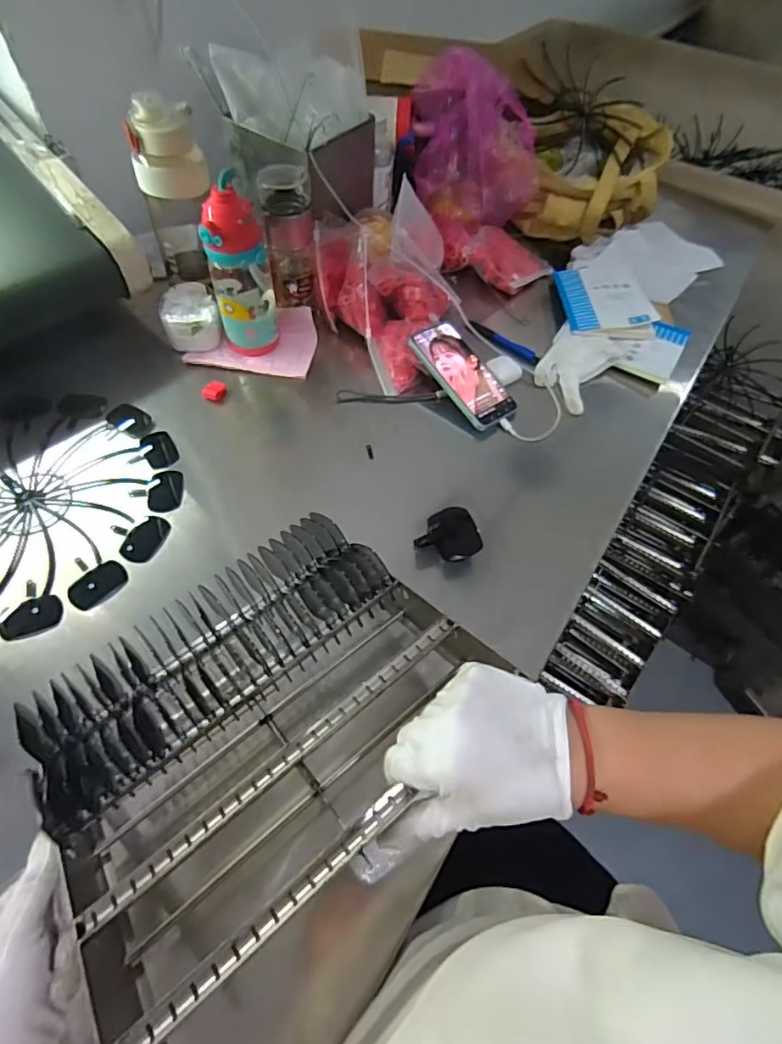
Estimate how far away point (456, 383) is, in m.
0.71
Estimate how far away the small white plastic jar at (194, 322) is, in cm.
75.4
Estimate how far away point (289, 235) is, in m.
0.69
